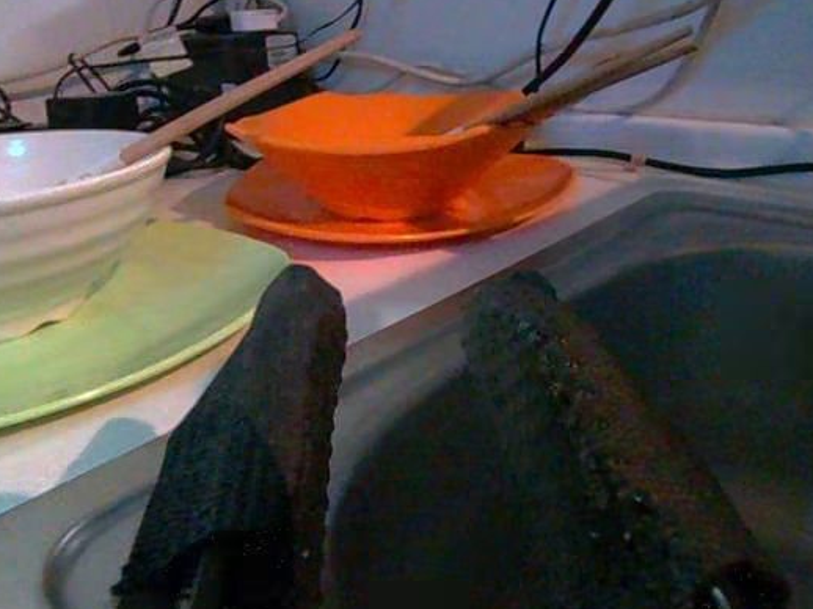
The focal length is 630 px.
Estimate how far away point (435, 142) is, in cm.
30.0
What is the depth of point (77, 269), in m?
0.230
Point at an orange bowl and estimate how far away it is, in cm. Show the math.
Pixel: (408, 184)
Edges: (266, 157), (504, 154)
Apparent span = sqrt((504 - 266)^2 + (157 - 154)^2) = 238 px
Actual span ≈ 12.5 cm
Depth = focal length * actual span / apparent span = 630 * 12.5 / 238 = 33.1 cm
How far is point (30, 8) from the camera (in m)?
0.682
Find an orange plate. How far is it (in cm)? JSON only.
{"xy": [517, 187], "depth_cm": 37.6}
